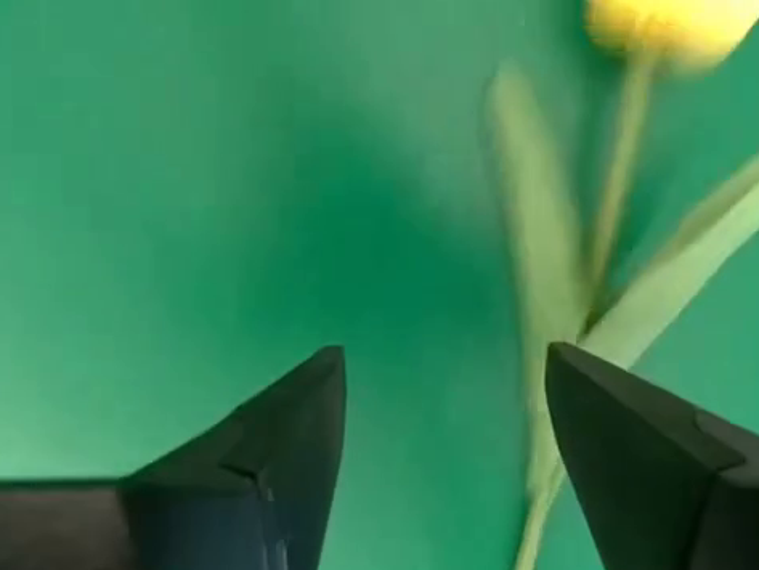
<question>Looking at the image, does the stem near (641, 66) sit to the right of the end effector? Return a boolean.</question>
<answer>true</answer>
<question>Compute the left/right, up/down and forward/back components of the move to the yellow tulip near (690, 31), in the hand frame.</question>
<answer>54 millimetres to the right, then 68 millimetres up, then 30 millimetres forward</answer>
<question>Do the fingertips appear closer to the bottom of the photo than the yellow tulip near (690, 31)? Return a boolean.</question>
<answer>true</answer>
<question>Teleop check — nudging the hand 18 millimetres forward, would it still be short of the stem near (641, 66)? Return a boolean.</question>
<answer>true</answer>
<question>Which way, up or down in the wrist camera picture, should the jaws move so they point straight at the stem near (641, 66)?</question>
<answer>up</answer>
